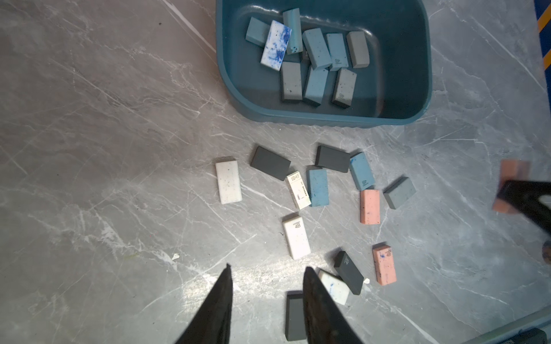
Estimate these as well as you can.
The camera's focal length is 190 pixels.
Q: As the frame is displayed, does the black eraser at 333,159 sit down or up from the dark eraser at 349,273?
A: Up
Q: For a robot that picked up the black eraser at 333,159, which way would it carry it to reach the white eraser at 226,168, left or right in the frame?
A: Left
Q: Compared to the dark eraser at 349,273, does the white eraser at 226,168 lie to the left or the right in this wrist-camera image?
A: Left
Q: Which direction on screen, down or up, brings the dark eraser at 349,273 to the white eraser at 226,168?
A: Up
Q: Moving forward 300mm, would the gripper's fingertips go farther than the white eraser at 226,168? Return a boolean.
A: True
